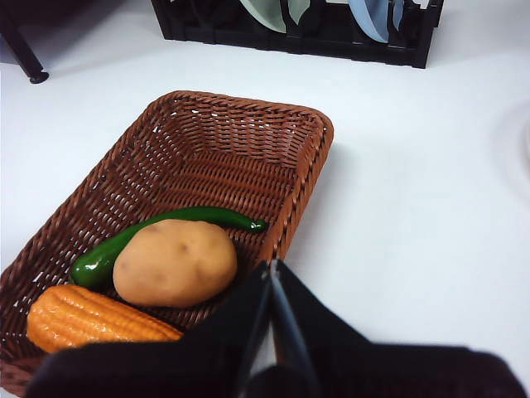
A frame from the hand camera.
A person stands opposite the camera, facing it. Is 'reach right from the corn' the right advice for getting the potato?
no
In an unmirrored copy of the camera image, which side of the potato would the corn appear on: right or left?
left
